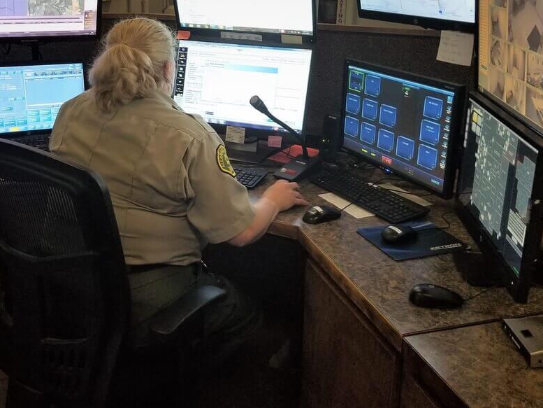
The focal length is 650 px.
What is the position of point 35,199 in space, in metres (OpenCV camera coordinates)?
(-0.45, -0.01, 1.20)

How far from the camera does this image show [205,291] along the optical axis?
1430 millimetres

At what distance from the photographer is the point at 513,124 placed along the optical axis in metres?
1.20

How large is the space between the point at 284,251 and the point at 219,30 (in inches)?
34.3

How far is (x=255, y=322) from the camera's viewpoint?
66.0 inches

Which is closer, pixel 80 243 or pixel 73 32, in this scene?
pixel 80 243

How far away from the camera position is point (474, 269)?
1.36 m

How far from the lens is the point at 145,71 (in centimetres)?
145

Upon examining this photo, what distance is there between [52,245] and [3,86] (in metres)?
0.99

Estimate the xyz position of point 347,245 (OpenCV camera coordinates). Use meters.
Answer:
(0.17, 0.09, 1.48)

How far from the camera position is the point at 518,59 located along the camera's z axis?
1.33 metres

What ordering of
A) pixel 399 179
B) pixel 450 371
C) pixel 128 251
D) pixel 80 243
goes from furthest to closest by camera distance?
pixel 399 179, pixel 128 251, pixel 80 243, pixel 450 371

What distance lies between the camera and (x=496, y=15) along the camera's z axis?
4.67ft

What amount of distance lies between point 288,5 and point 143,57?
0.69 m

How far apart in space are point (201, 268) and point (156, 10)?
3.72m

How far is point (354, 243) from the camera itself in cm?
150

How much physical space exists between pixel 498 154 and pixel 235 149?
1.02 metres

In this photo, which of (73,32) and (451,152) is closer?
(451,152)

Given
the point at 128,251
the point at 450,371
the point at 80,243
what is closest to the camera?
the point at 450,371

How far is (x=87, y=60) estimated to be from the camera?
89.8 inches

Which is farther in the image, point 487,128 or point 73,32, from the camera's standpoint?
point 73,32

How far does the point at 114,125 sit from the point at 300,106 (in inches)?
29.1

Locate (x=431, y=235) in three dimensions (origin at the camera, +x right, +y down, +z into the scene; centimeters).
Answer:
(37, 7, 153)
